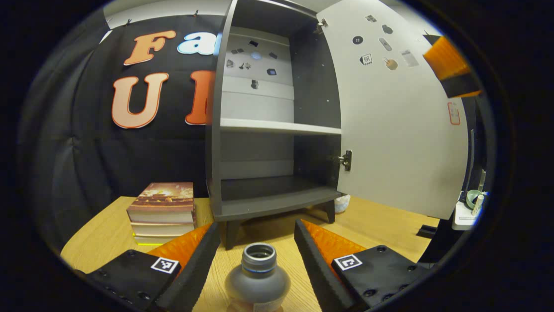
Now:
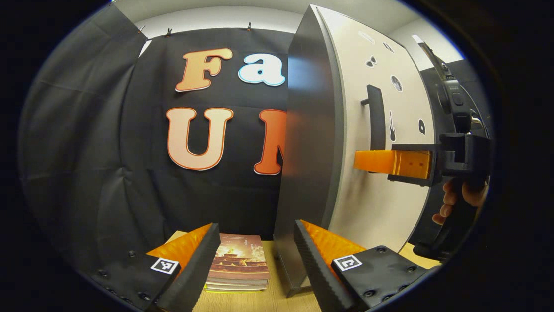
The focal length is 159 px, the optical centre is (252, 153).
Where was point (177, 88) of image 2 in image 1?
[125, 63]
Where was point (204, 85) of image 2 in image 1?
[147, 58]
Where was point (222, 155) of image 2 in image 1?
[157, 110]
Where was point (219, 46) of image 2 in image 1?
[166, 29]
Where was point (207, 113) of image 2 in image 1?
[146, 78]
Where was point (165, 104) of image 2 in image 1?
[114, 77]
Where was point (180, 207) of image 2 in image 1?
[123, 170]
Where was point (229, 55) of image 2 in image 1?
[173, 35]
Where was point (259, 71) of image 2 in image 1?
[196, 45]
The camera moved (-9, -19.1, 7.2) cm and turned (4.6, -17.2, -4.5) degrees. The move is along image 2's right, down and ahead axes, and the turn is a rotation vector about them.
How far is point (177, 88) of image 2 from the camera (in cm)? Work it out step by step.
Same point in image 1: (125, 63)
Lens distortion: too large to triangulate
Depth: about 65.5 cm
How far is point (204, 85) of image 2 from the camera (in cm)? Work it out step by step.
Same point in image 1: (147, 58)
Lens distortion: too large to triangulate
Depth: about 66.3 cm
